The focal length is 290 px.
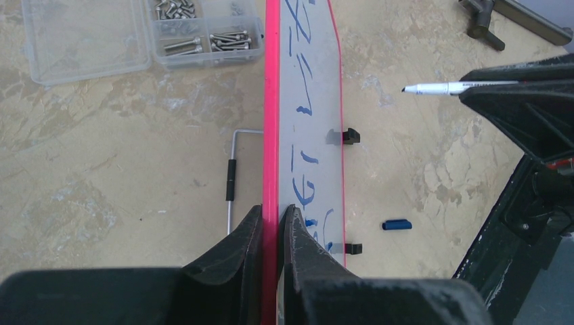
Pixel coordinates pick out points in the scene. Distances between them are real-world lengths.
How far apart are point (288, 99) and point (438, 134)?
386 millimetres

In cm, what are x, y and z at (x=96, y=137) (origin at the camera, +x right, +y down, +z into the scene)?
(-23.6, -3.4, 34.9)

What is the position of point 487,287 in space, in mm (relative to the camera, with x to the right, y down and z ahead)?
(292, 183, 429)

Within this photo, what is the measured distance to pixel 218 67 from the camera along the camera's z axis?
393mm

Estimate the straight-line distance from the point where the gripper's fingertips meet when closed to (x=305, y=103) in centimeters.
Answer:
7.8

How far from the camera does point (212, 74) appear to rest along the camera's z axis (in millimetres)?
390

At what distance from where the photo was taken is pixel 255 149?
1.274 feet

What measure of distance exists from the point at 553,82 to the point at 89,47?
46.6 centimetres

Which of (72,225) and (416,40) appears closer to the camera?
(72,225)

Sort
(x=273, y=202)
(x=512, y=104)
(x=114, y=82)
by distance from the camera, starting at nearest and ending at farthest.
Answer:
1. (x=273, y=202)
2. (x=512, y=104)
3. (x=114, y=82)

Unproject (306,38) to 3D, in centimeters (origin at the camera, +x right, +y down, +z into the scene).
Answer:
(1.0, -8.6, 19.7)

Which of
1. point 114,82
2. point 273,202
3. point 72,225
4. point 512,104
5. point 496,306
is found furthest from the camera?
point 496,306

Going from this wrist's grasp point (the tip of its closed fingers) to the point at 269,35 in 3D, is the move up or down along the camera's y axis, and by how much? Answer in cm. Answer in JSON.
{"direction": "up", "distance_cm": 8.5}

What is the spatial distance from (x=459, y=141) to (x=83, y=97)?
21.20 inches

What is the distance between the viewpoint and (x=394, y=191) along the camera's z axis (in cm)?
42.6

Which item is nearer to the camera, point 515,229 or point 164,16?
point 164,16

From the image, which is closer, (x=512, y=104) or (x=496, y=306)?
(x=512, y=104)

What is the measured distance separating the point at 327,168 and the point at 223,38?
0.803 ft

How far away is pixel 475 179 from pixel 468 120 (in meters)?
0.096

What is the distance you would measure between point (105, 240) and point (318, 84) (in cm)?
30.1

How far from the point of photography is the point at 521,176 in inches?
18.67

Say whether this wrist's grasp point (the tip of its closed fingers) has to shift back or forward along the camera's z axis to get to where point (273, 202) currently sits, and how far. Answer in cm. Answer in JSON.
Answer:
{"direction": "back", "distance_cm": 2.5}

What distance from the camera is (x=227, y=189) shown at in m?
0.370

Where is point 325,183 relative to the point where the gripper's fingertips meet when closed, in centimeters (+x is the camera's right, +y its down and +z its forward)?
(3.8, -0.8, 10.3)

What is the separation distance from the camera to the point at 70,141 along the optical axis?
342 mm

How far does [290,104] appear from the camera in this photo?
0.508 ft

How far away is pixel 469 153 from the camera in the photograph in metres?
0.466
